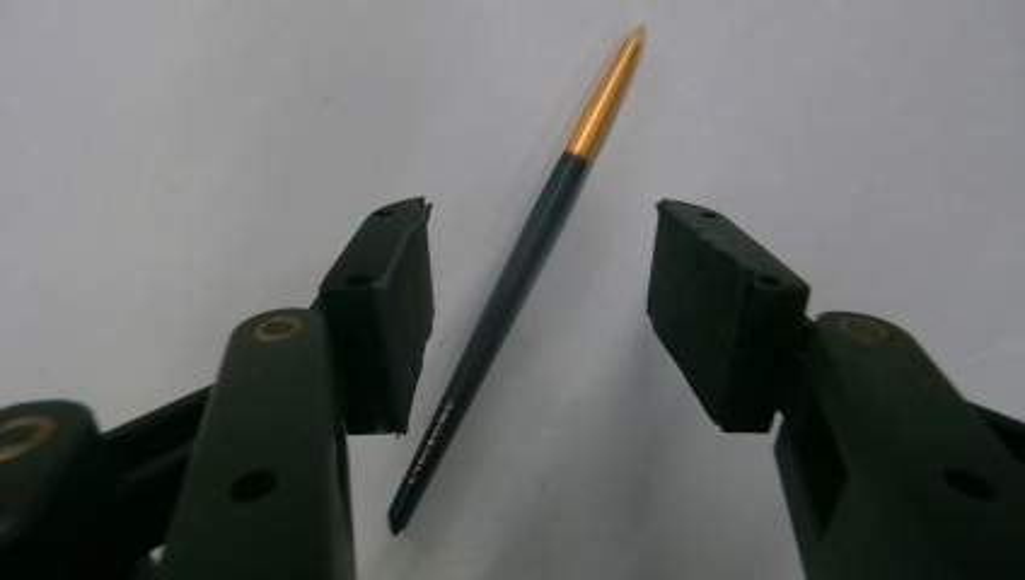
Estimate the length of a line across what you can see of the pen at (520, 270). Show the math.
True size ≈ 14.6 cm
Opposite edges: (392, 527), (640, 32)
Apparent size = √((640 − 392)² + (527 − 32)²) = 554 px
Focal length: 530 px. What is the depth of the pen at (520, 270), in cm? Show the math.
Distance = focal length × true size / apparent size = 530 × 14.6 / 554 = 14.0 cm
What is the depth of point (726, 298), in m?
0.085
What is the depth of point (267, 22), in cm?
15.1
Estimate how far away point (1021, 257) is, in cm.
13.3
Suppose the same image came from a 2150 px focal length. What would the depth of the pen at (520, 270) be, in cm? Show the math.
Distance = focal length × true size / apparent size = 2150 × 14.6 / 554 = 56.7 cm
